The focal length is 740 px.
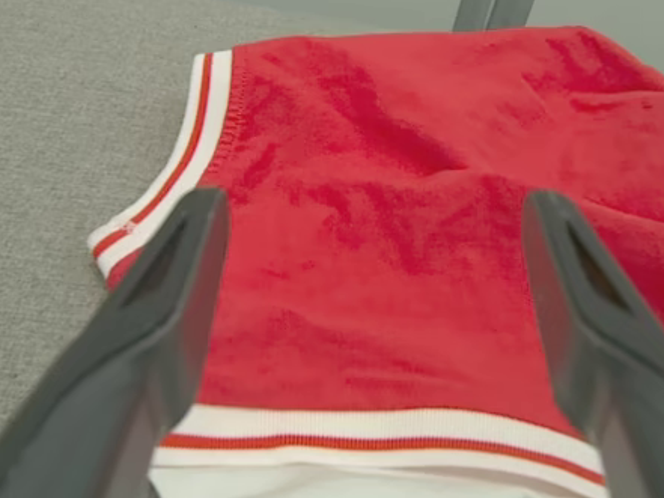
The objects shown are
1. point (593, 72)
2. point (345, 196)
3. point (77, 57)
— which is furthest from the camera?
point (593, 72)

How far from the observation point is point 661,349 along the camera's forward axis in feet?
0.255

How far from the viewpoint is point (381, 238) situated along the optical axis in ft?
0.867

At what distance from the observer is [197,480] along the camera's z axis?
19.4 cm

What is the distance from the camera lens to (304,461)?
203 millimetres

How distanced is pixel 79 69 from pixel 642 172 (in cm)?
25.3

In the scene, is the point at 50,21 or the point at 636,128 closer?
the point at 636,128

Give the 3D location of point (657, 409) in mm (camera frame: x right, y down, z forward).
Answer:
(32, 16, 72)

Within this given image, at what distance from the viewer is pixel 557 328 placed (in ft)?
0.290

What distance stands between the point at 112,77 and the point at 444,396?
0.213m

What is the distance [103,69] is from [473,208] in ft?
0.612

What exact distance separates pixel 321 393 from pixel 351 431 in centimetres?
1.4

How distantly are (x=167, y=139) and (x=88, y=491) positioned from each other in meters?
0.244

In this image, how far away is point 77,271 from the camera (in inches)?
9.50

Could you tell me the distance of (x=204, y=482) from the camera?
193mm

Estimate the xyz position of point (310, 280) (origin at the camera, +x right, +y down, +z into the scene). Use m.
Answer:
(-0.007, 0.010, 0.250)

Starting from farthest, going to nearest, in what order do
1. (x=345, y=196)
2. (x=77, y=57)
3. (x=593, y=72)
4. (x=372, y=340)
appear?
(x=593, y=72) > (x=77, y=57) > (x=345, y=196) > (x=372, y=340)

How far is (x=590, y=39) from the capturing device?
1.222 ft

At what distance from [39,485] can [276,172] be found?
0.738 feet

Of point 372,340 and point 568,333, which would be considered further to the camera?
point 372,340

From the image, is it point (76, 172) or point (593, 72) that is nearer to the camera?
point (76, 172)

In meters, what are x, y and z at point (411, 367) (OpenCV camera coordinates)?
(0.024, 0.034, 0.220)

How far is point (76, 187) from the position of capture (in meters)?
0.270
